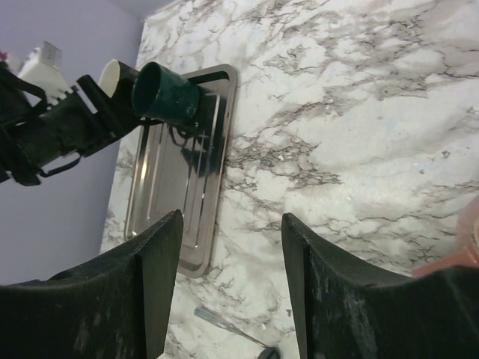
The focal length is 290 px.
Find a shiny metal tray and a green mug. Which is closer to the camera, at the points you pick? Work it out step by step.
Shiny metal tray: pixel (178, 166), depth ≈ 53.9 cm
Green mug: pixel (165, 96), depth ≈ 47.0 cm
Comparison: 47.0 < 53.9
Closer to the camera: green mug
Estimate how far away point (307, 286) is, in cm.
8.9
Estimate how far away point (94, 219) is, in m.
0.72
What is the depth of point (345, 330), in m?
0.06
